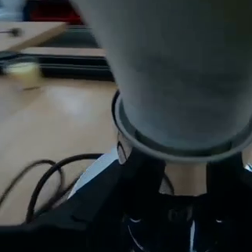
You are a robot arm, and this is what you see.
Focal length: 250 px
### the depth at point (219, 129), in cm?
Roughly 7.0 centimetres.

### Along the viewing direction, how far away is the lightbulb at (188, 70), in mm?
58 millimetres from the camera.

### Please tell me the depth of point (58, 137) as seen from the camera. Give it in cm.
Looks like 32.0 centimetres.

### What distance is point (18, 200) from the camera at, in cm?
Approximately 24.3 centimetres.

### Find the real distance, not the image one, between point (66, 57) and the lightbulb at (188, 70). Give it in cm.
approx 47.6 centimetres

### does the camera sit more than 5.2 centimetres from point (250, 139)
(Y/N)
Y

